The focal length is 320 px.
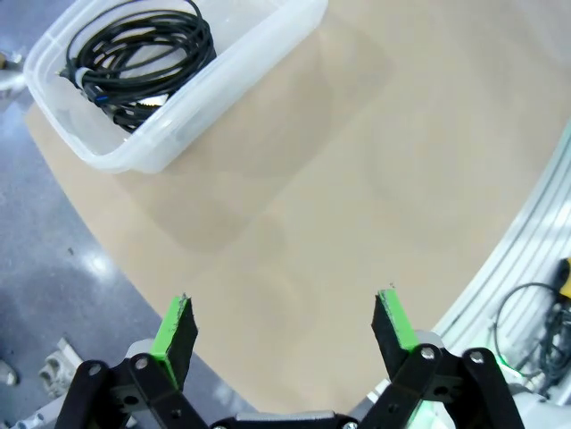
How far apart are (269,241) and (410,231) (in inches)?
6.13

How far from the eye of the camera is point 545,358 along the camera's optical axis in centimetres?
42.1

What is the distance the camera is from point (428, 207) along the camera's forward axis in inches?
13.46

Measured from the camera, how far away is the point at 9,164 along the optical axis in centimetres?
127.7

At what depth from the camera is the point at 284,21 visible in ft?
0.822

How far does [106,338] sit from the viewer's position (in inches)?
46.85

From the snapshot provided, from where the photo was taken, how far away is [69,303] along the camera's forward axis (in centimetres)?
120.6

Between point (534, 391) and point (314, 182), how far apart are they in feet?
1.834

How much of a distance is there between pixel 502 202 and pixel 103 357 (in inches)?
59.17

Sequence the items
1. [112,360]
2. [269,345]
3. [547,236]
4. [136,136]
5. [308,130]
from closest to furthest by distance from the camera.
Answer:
1. [136,136]
2. [269,345]
3. [308,130]
4. [547,236]
5. [112,360]

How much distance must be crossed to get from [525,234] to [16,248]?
1.961 m

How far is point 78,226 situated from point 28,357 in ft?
2.577

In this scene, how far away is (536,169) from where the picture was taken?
0.347 metres

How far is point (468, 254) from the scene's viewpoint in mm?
337

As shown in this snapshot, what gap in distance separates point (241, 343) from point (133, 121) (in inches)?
10.51

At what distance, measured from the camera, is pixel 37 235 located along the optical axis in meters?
1.238

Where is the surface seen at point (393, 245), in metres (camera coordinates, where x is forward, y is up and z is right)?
(0.338, -0.028, 0.119)

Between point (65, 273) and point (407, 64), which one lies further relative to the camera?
point (65, 273)

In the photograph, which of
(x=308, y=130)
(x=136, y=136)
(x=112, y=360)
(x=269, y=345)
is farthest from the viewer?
(x=112, y=360)

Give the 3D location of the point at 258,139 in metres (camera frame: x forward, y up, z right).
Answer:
(0.349, 0.088, -0.029)

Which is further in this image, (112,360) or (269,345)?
(112,360)

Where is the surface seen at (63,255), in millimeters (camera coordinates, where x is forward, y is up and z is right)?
(1227, -161, -1004)

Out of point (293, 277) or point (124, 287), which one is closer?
point (293, 277)
